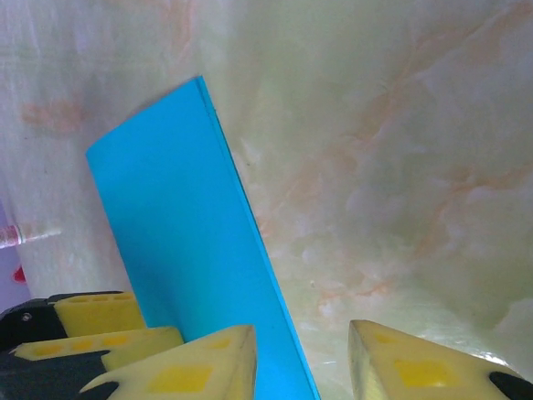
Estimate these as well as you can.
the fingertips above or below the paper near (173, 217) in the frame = below
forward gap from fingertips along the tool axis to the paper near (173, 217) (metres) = 0.09
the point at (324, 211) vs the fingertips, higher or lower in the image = higher
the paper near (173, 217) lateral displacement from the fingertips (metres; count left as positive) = +0.06
